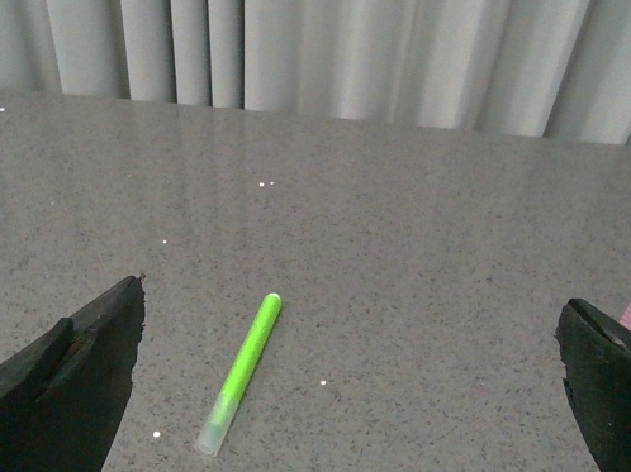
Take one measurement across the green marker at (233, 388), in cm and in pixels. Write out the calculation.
True size ≈ 12.9 cm
Edge pixels: (204, 452), (278, 295)
Size in pixels = √((278 − 204)² + (452 − 295)²) = 174 px
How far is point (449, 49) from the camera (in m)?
0.658
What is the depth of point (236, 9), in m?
0.644
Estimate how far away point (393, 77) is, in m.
0.701
